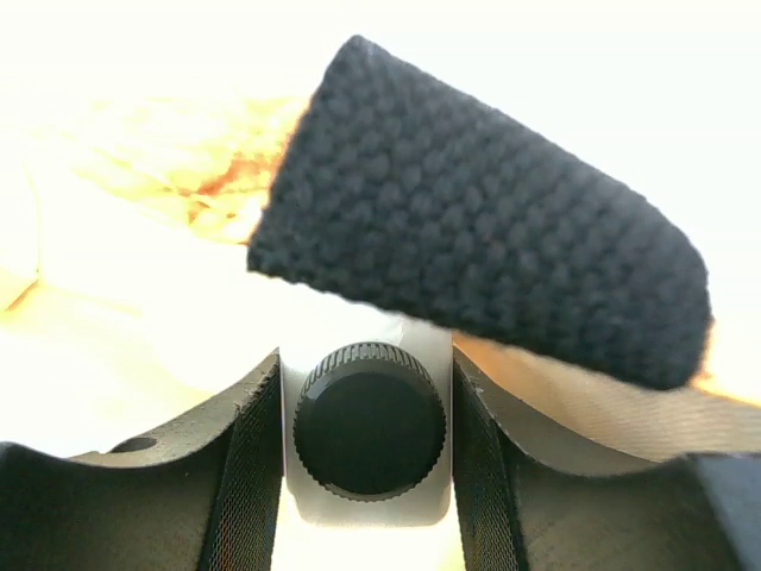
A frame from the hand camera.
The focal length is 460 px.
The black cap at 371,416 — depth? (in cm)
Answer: From the viewpoint of this photo, the black cap at 371,416 is 10.0 centimetres away.
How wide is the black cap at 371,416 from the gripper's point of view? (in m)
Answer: The physical width of the black cap at 371,416 comes out to 0.033 metres.
